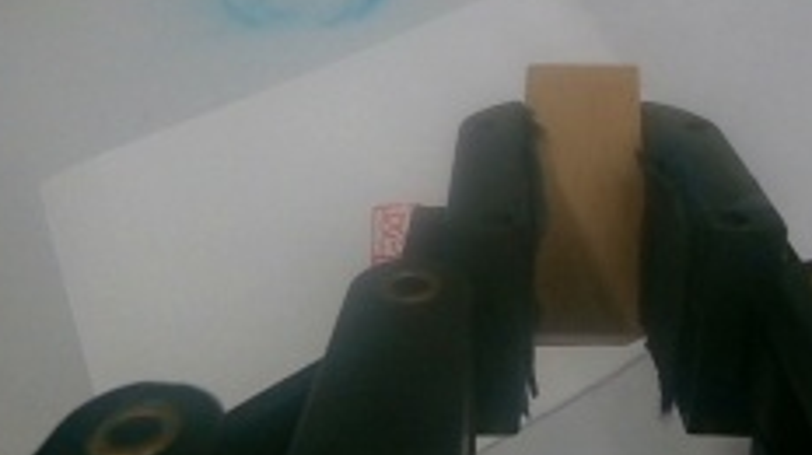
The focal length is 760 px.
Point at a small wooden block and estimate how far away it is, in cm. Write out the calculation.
Position in the image: (586, 201)
Endpoints: (584, 64), (584, 344)
Size in the image = 344 − 64 = 280 px
Real size ≈ 3.8 cm
Depth = focal length × real size / size in the image = 760 × 3.8 / 280 = 10.3 cm
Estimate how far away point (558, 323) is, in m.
0.095
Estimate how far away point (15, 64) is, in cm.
20.2
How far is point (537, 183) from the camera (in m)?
0.094
